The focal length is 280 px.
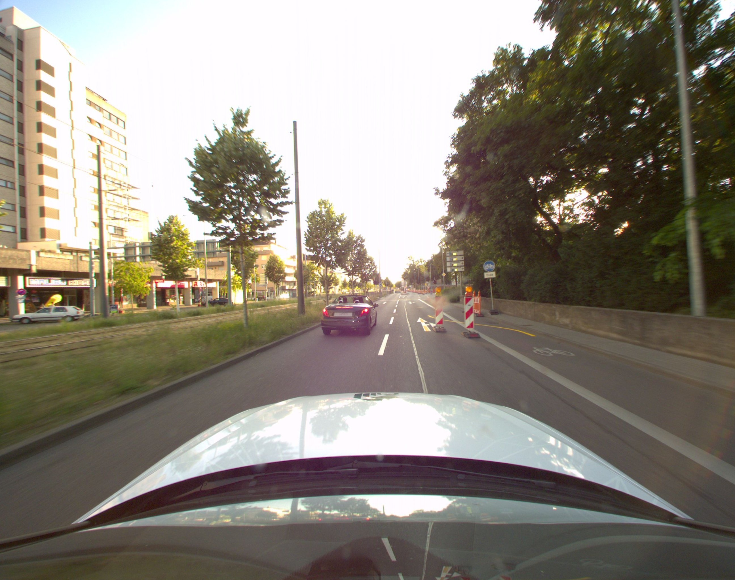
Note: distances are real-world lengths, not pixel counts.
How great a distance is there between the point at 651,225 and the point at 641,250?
1.10 metres

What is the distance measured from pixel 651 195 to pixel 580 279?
3735 millimetres

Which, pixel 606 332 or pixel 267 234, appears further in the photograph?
pixel 267 234

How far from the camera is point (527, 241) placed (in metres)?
16.3

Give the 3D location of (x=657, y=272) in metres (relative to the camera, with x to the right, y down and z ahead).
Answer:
(7.60, -0.43, 7.32)

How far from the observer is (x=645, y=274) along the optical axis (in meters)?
7.78

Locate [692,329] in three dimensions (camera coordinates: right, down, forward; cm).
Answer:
(603, 76, 517)

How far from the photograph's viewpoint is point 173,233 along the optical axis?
19.1 m

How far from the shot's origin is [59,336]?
10627 millimetres

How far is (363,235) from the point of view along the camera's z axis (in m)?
29.2

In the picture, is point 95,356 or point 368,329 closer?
point 95,356

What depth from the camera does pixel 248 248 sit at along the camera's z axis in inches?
358

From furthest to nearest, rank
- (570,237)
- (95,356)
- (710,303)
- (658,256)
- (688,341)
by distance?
(570,237) > (658,256) > (710,303) > (95,356) > (688,341)

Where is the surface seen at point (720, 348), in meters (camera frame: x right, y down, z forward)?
(5.98, 1.02, 4.74)

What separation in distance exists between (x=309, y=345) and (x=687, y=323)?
8.19 metres

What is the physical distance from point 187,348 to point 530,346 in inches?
331

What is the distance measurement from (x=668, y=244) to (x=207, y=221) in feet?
40.3

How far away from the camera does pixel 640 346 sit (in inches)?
245

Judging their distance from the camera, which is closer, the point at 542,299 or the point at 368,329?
the point at 368,329

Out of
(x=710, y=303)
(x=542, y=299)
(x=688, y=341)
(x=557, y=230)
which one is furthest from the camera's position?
(x=557, y=230)

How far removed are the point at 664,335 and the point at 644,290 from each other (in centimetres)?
290

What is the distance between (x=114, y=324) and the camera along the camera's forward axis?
1418 cm

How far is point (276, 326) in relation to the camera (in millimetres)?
8816
